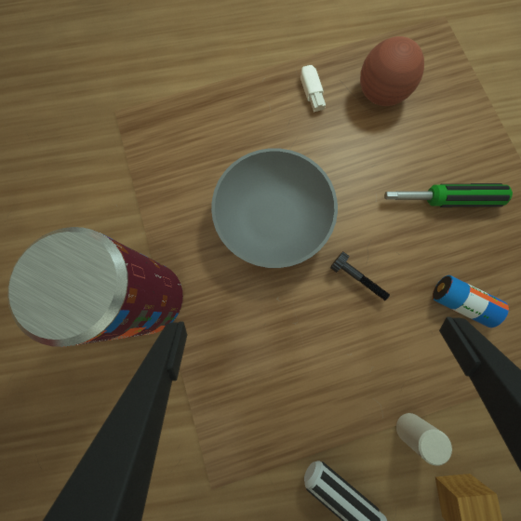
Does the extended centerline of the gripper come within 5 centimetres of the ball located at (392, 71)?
No

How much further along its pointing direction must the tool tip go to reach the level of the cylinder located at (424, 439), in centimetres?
0.9 centimetres

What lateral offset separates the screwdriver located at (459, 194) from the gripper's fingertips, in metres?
0.161 metres to the right

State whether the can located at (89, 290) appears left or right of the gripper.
Left

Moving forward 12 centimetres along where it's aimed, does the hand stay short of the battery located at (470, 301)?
No

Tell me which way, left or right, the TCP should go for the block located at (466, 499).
Right

